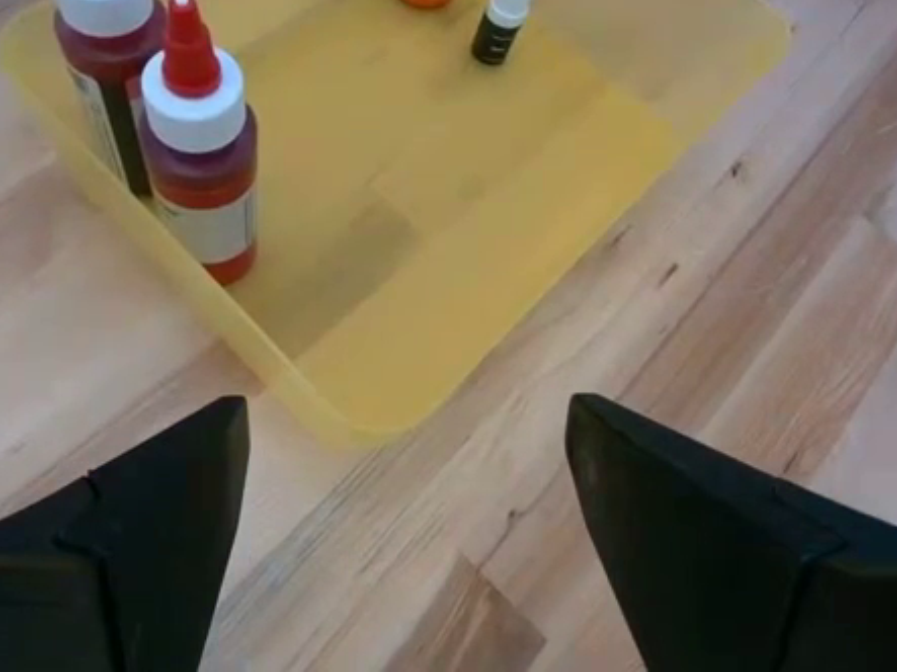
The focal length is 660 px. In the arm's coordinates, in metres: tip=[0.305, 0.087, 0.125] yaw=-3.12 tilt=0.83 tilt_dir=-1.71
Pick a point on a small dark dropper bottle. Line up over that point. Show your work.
Small dark dropper bottle: pixel (507, 5)
Going straight down, the gripper lands at: (316, 540)
Error right in the picture ≈ 0.074 m
Error up in the picture ≈ 0.226 m
Picture right, in the arm's axes = (cos(yaw), sin(yaw)) = (cos(-3.12), sin(-3.12)) = (-1.000, -0.022)
Picture up, in the arm's axes = (-sin(yaw), cos(yaw)) = (0.022, -1.000)
Move = error right × picture right + error up × picture up = 0.074 × (-1.000, -0.022) + 0.226 × (0.022, -1.000) = (-0.069, -0.228) m
New position = tip + move = (0.305, 0.087) + (-0.069, -0.228) = (0.236, -0.141) m
Length of the move = √((-0.069)² + (-0.228)²) = 0.238 m
Lined up already (within 0.02 m)? 0.238 ≥ 0.02, so no
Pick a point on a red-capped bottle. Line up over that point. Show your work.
Red-capped bottle: pixel (197, 126)
Going straight down, the gripper lands at: (316, 540)
Error right in the picture ≈ -0.046 m
Error up in the picture ≈ 0.087 m
Picture right, in the arm's axes = (cos(yaw), sin(yaw)) = (cos(-3.12), sin(-3.12)) = (-1.000, -0.022)
Picture up, in the arm's axes = (-sin(yaw), cos(yaw)) = (0.022, -1.000)
Move = error right × picture right + error up × picture up = -0.046 × (-1.000, -0.022) + 0.087 × (0.022, -1.000) = (0.048, -0.086) m
New position = tip + move = (0.305, 0.087) + (0.048, -0.086) = (0.353, 0.001) m
Length of the move = √(0.048² + (-0.086)²) = 0.098 m
Lined up already (within 0.02 m)? 0.098 ≥ 0.02, so no
